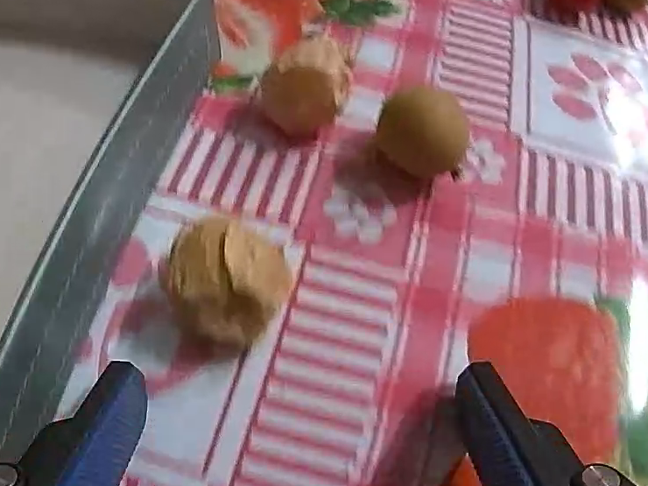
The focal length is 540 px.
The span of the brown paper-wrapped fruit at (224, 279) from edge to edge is 2.7 cm.
